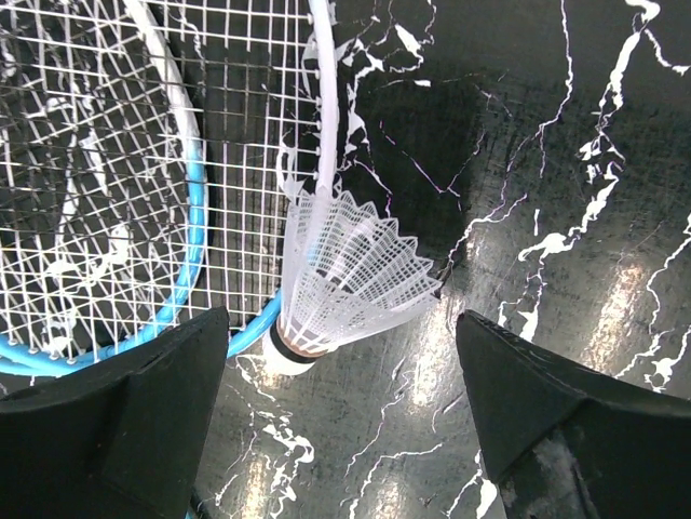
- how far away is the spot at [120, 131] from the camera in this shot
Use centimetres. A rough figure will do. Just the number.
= 17
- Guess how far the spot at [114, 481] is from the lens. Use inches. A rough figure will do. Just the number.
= 3
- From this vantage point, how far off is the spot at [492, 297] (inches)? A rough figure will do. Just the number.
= 7
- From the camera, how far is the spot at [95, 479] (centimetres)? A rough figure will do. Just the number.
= 7
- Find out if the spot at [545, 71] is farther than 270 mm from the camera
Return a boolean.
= false
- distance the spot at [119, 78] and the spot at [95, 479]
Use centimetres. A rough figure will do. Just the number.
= 16
